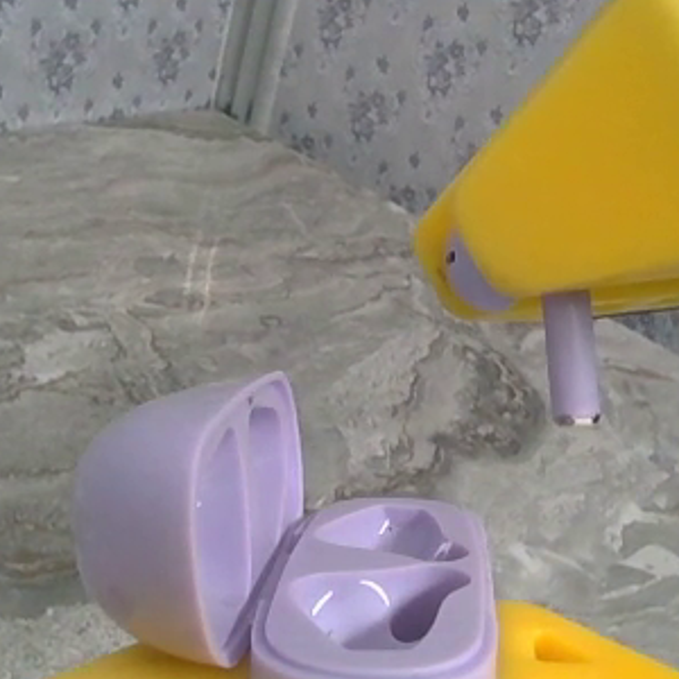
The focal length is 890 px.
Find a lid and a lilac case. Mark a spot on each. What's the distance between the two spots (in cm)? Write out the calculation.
Lid: pixel (188, 487), depth ≈ 6.2 cm
Lilac case: pixel (358, 600), depth ≈ 7.1 cm
Offset in the image plane ≈ 1.6 cm
Depth offset = 7.1 − 6.2 = 0.9 cm
Total distance = √(offset in the image plane² + depth offset²) = √(1.6² + 0.9²) = 1.8 cm
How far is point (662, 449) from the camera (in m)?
0.50
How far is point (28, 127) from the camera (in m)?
0.68
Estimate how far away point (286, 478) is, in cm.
8.6
